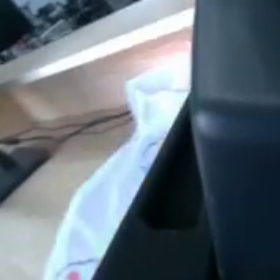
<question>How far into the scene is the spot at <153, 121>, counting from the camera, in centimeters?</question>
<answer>Approximately 49.9 cm.</answer>
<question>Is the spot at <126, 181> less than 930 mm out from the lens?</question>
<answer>Yes</answer>
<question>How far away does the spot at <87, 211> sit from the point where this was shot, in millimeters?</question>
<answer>That's 474 mm.</answer>
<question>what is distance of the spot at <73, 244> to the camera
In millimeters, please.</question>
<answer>The camera is 464 mm from the spot at <73, 244>.</answer>
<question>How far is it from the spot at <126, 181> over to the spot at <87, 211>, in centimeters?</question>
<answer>They're about 4.3 cm apart.</answer>
